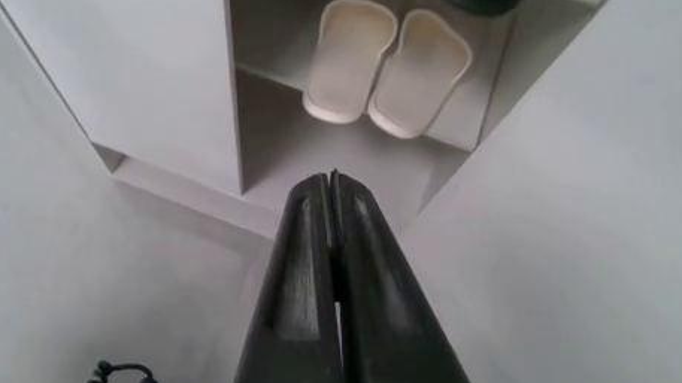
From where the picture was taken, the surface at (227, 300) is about 852 millimetres away.
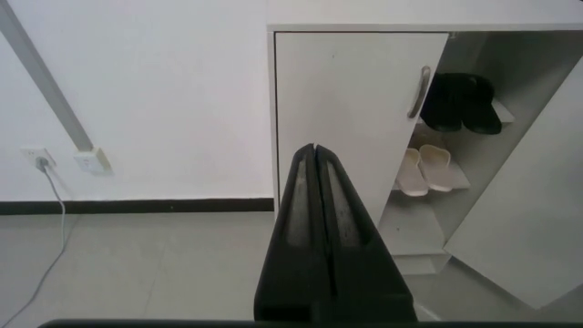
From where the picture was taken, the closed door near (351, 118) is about 529 millimetres away.
